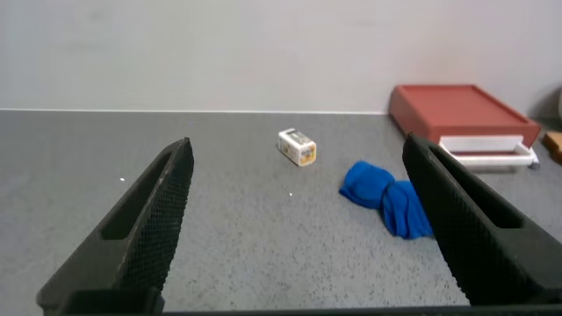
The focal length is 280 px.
<question>the depth at the spot at pixel x=171, y=63?
(a) 1478 millimeters
(b) 703 millimeters</question>
<answer>b</answer>
<question>500 millimeters: is the spot at pixel x=314, y=94 farther than that from the camera?
(a) No
(b) Yes</question>
<answer>b</answer>
<question>How much farther from the camera is the spot at pixel x=466, y=78 than the spot at pixel x=529, y=185?
(a) 185 millimeters
(b) 348 millimeters
(c) 1234 millimeters
(d) 656 millimeters</question>
<answer>a</answer>
<question>how far away is the spot at pixel x=262, y=132 from the camera in this shot
(a) 672 millimeters
(b) 2430 millimeters
(c) 353 millimeters
(d) 1278 millimeters</question>
<answer>a</answer>
<question>Find the real distance, not the image one, between the spot at pixel x=171, y=63 and the spot at pixel x=314, y=94.
(a) 128 millimeters
(b) 217 millimeters
(c) 367 millimeters</question>
<answer>c</answer>
<question>From this vantage point, how far off is the spot at pixel x=46, y=61?
(a) 116 millimeters
(b) 391 millimeters
(c) 717 millimeters
(d) 213 millimeters</question>
<answer>c</answer>
<question>What depth does the camera see the spot at pixel x=229, y=208 at?
(a) 102 millimeters
(b) 217 millimeters
(c) 462 millimeters
(d) 983 millimeters</question>
<answer>c</answer>
<question>what's the real distance the spot at pixel x=229, y=208 to the spot at pixel x=262, y=132
(a) 164 millimeters
(b) 257 millimeters</question>
<answer>b</answer>
